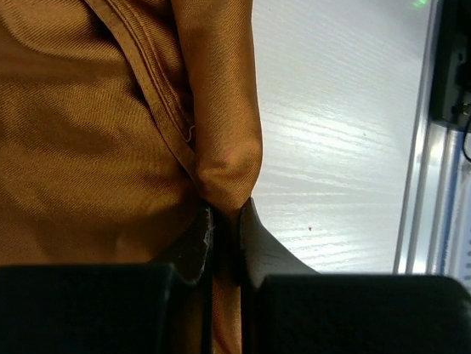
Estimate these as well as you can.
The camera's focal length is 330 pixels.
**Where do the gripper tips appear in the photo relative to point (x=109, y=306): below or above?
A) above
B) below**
A

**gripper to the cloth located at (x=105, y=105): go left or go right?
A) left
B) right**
A

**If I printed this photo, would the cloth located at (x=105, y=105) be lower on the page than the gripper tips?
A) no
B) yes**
A

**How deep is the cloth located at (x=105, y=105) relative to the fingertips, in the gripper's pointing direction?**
1.3 cm

